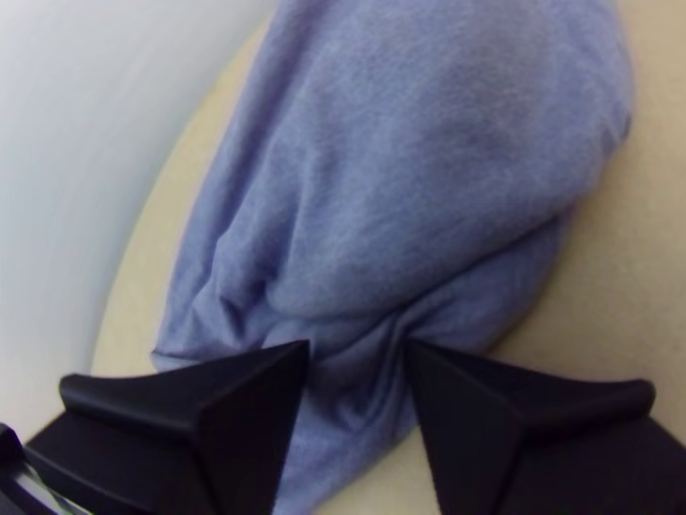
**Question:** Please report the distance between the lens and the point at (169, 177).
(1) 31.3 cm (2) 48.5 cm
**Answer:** (1)

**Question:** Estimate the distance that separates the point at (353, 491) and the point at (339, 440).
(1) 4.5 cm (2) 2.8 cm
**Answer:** (2)

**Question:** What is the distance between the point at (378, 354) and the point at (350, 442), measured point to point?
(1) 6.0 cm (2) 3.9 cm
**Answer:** (2)

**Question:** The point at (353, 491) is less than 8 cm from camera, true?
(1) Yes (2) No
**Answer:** (2)

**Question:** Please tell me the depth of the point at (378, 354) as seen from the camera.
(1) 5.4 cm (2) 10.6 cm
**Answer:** (2)

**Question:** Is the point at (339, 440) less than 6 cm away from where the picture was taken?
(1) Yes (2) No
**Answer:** (2)

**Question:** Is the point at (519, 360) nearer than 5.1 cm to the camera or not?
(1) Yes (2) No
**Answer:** (2)

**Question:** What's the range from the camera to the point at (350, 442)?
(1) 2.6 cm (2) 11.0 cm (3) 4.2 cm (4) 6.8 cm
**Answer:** (2)

